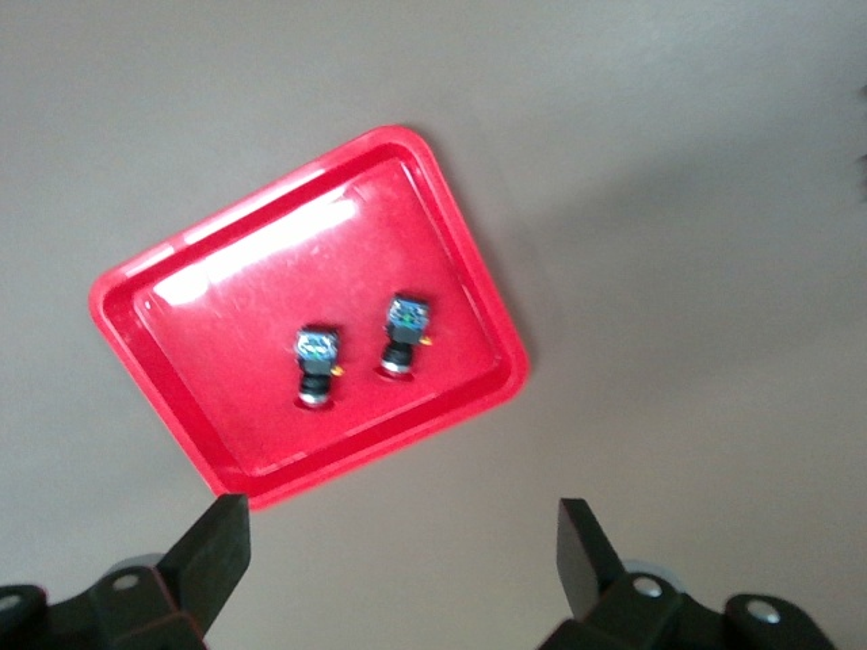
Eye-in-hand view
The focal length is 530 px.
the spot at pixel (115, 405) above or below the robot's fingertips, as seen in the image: Above.
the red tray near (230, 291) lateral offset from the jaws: 18.2 cm to the left.
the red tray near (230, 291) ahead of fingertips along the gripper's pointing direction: 32.8 cm.
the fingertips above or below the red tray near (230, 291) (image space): Below.
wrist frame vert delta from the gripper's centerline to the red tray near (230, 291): 7.0 cm up.
